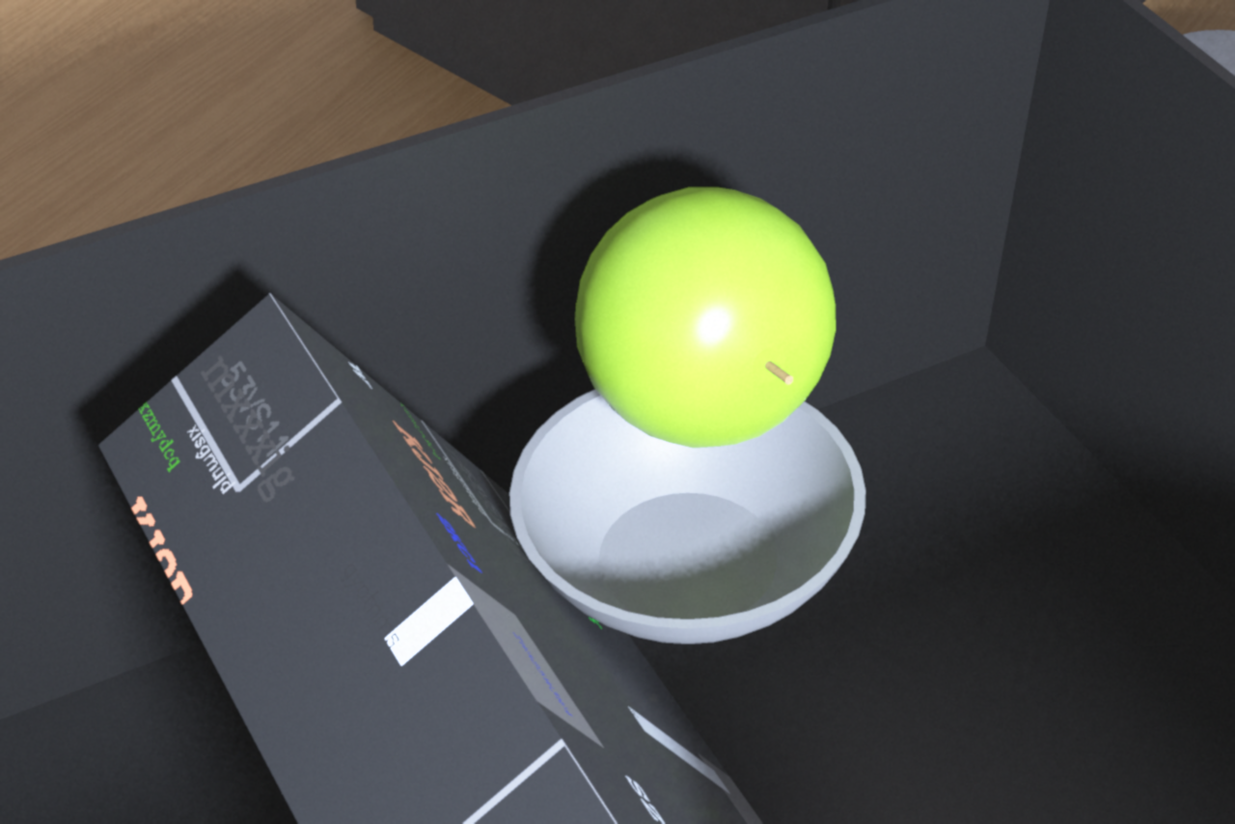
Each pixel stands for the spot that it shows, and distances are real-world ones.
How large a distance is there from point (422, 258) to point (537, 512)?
0.268ft

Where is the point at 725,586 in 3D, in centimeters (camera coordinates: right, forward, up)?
(3.1, 61.0, -4.9)

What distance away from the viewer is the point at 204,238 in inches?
22.78

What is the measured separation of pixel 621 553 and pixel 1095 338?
0.20m

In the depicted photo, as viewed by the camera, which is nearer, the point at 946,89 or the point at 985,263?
the point at 946,89

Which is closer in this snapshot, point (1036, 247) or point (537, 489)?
point (537, 489)

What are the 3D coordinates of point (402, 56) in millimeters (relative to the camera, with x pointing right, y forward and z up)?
(-92, 920, 152)

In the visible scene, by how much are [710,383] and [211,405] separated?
5.12 inches

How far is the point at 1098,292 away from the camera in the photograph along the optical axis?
0.71m

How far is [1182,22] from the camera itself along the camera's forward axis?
95.0 centimetres

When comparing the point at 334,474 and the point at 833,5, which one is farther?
the point at 833,5

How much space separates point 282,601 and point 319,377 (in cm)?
5.9

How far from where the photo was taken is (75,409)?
1.949 feet

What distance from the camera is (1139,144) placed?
2.195 feet

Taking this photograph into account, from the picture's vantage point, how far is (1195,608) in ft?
2.29

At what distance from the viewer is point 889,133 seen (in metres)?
0.69

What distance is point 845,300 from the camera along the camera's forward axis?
0.73 meters
